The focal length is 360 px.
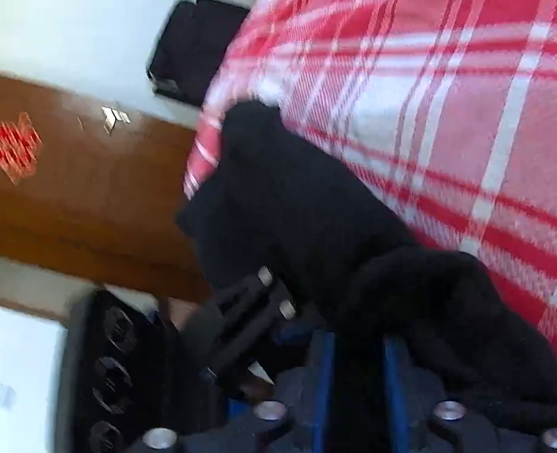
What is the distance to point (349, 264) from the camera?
0.119 meters

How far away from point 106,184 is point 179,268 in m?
0.685

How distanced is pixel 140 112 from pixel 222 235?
1.874 meters

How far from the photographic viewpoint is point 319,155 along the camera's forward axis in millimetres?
154

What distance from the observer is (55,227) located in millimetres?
1867

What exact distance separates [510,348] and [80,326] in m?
0.161

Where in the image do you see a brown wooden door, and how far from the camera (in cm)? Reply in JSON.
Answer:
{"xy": [54, 185], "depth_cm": 178.9}

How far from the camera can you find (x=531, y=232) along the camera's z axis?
0.249 ft

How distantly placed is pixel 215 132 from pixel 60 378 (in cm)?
31.1

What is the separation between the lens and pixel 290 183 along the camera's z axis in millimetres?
156

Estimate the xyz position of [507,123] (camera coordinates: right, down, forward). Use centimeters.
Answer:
(6.5, -3.1, 8.7)

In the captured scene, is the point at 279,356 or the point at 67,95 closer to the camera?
the point at 279,356

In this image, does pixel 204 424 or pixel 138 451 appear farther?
pixel 204 424

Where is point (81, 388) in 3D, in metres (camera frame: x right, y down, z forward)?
(-0.086, 0.064, 0.125)

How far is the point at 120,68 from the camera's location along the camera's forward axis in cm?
176.2

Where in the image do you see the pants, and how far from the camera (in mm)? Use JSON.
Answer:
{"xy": [396, 285], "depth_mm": 105}

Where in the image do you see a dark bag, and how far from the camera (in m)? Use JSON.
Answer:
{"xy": [190, 44], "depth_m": 1.749}

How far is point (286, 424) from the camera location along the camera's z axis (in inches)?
2.95

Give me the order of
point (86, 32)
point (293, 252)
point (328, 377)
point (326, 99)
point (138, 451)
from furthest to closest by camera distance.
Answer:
point (86, 32), point (326, 99), point (293, 252), point (328, 377), point (138, 451)

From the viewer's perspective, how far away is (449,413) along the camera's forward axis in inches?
2.73
